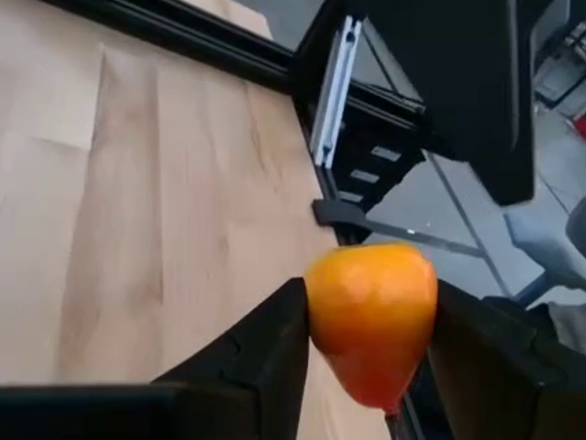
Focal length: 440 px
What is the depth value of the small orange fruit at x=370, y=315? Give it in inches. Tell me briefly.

Around 3 inches.

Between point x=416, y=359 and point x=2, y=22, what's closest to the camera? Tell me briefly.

Point x=416, y=359, I think.

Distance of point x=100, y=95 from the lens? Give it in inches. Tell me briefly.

About 14 inches.

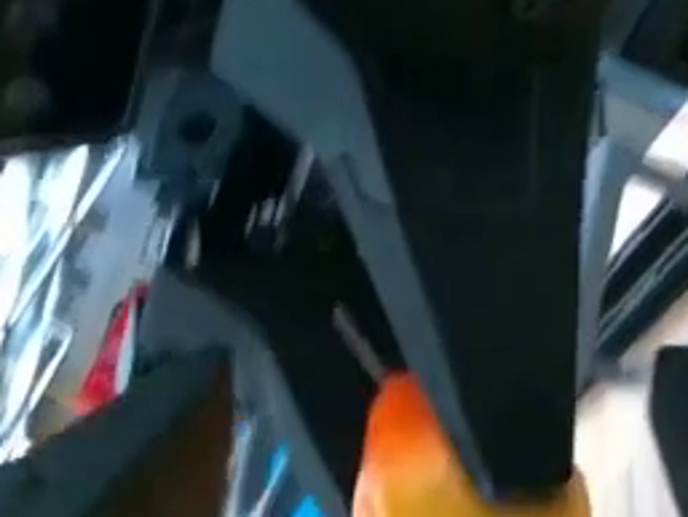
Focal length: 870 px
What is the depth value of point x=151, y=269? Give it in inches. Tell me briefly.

Around 8 inches.

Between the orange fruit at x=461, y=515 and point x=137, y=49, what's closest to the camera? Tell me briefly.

The orange fruit at x=461, y=515, I think.

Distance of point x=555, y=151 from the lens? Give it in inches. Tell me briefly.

About 5 inches.

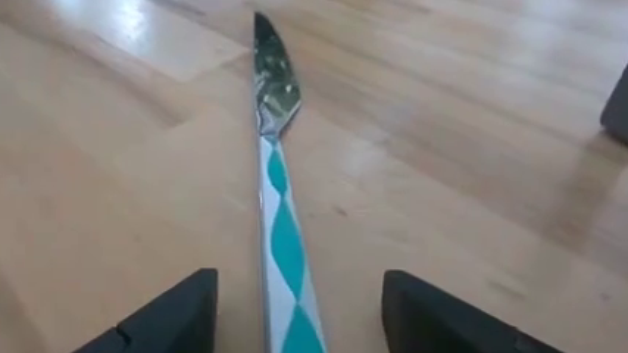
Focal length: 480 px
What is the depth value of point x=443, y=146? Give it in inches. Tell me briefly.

Around 6 inches.

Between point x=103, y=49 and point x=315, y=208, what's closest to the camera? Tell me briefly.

Point x=315, y=208, I think.

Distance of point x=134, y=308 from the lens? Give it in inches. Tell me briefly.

About 4 inches.

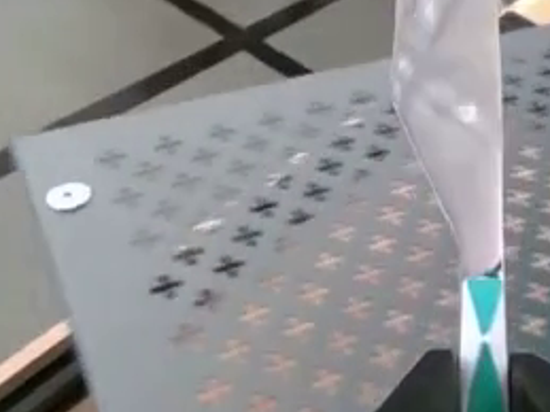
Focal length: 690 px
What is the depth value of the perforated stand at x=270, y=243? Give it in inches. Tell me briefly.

Around 7 inches.

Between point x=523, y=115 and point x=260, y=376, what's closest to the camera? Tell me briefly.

Point x=260, y=376, I think.

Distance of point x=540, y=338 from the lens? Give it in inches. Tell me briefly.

About 6 inches.

